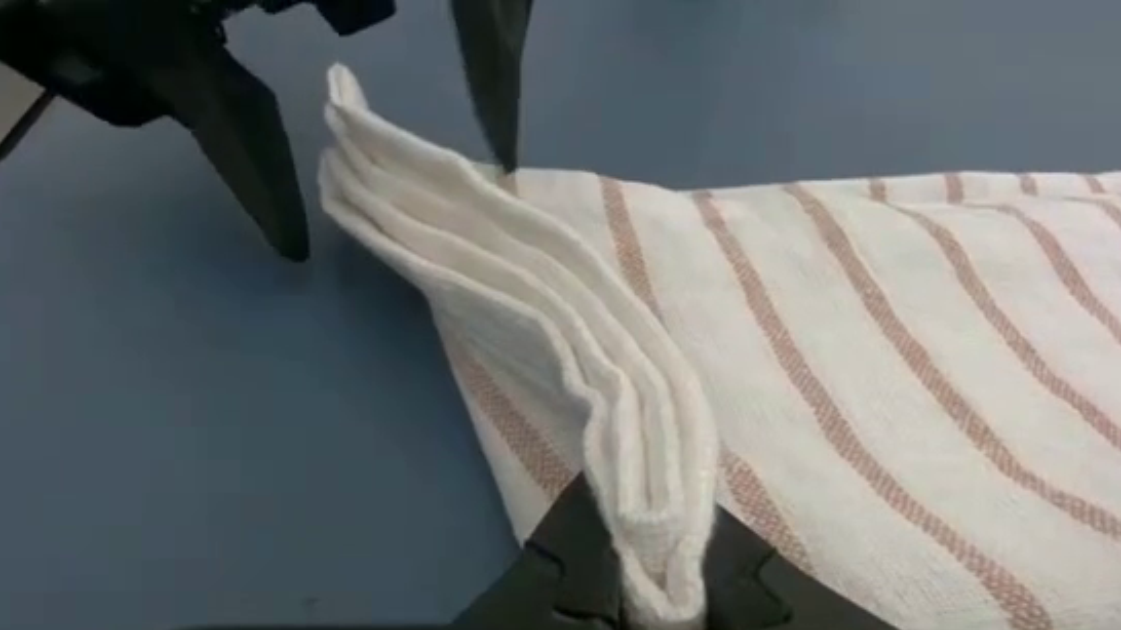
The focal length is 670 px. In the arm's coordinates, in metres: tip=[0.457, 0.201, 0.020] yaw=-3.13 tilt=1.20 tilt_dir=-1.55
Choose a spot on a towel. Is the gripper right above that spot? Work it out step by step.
Towel: at (894, 362)
Going straight down, the gripper lands at: (631, 573)
Error right in the image ≈ 0.075 m
Error up in the image ≈ 0.064 m
Image right, in the arm's axes = (cos(yaw), sin(yaw)) = (cos(-3.13), sin(-3.13)) = (-1.000, -0.012)
Image up, in the arm's axes = (-sin(yaw), cos(yaw)) = (0.012, -1.000)
Move = error right × image right + error up × image up = 0.075 × (-1.000, -0.012) + 0.064 × (0.012, -1.000) = (-0.074, -0.065) m
Target = tip + move = (0.457, 0.201) + (-0.074, -0.065) = (0.383, 0.136) m
Distance to move = √((-0.074)² + (-0.065)²) = 0.098 m
Lined up (within 0.02 m)? 0.098 ≥ 0.02, so no
